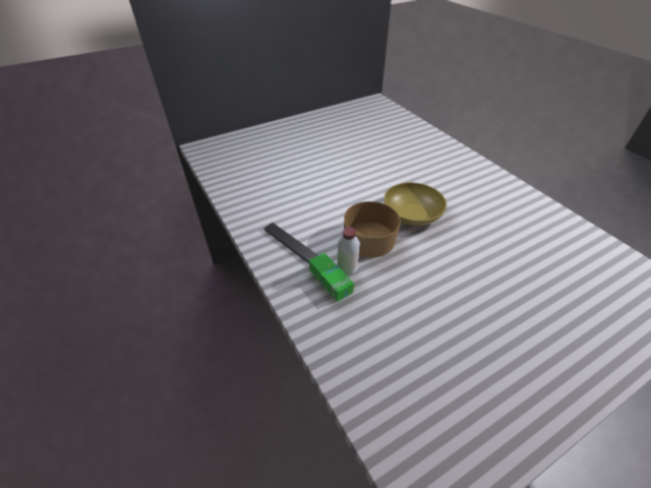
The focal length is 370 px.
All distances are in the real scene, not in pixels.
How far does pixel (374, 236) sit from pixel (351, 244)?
about 17.8 centimetres

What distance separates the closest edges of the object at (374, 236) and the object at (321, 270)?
about 7.8 centimetres

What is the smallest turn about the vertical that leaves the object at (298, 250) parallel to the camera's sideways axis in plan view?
about 45 deg

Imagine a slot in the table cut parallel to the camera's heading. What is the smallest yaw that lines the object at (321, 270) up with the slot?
about 34 deg

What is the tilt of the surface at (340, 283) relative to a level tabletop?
about 1 deg

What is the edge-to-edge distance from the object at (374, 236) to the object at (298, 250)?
about 8.3 centimetres

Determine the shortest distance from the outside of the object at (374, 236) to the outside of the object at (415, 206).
about 1.4 centimetres

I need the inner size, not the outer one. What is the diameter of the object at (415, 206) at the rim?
about 17.0 centimetres

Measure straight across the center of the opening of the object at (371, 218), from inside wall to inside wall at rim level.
about 14.4 centimetres

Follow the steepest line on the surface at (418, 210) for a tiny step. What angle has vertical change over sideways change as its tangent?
about 1 deg

